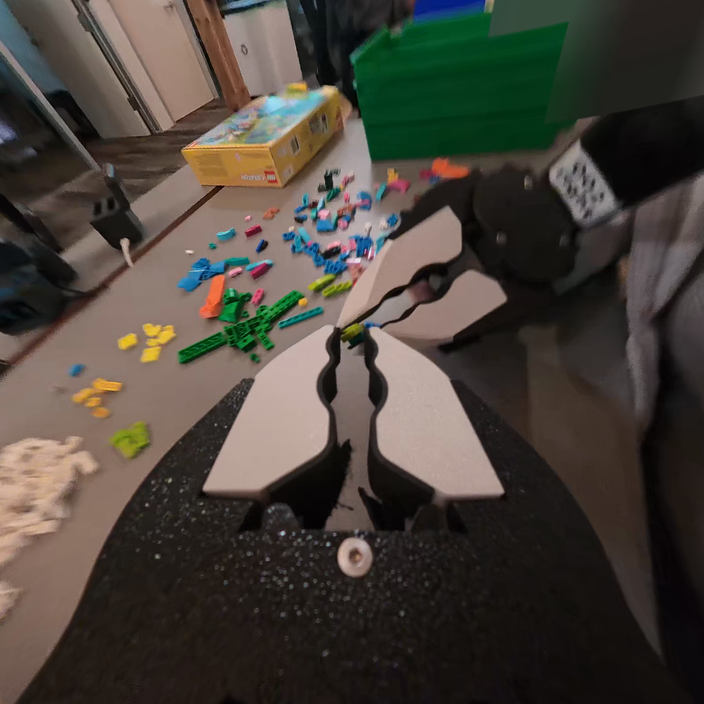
I'd like to know which is nearer the camera: point (30,124) or point (572,616). Point (572,616)
I'd like to know which is nearer the camera: point (299,309) or point (111,30). Point (299,309)
I'd like to know which is nearer the camera: point (356,326) or point (264,253). Point (356,326)
Could you estimate how far point (22,416) is from the camera? I need it in m. Roughly 0.292 metres
distance point (572,616) and point (111,30)
I need it in m. Roughly 5.000 metres
